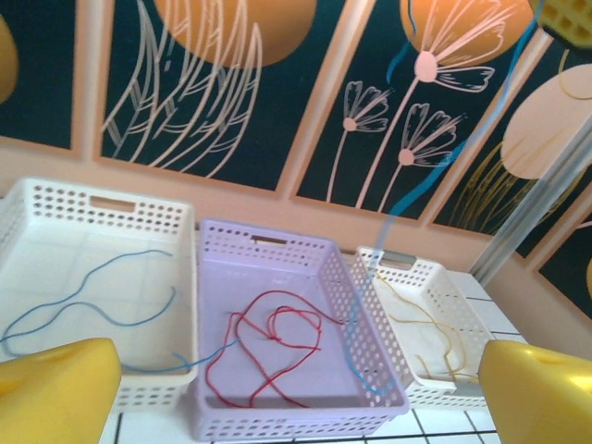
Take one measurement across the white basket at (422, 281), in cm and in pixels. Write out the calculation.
Actual size ≈ 29.2 cm
Edge pixels: (398, 254), (469, 408)
Size in the image = √((469 − 398)² + (408 − 254)²) = 170 px
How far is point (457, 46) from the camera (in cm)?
61.9
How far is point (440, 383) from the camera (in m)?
0.487
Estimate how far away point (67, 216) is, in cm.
58.0
